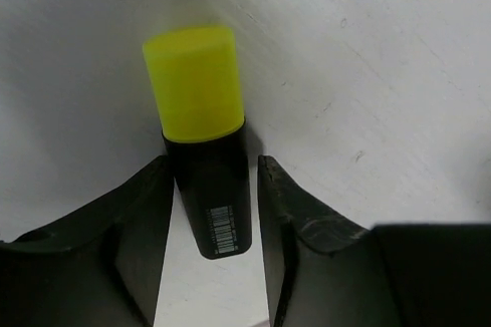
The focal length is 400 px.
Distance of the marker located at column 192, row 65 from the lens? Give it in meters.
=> 0.112 m.
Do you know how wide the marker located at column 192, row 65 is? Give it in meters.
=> 0.027 m.
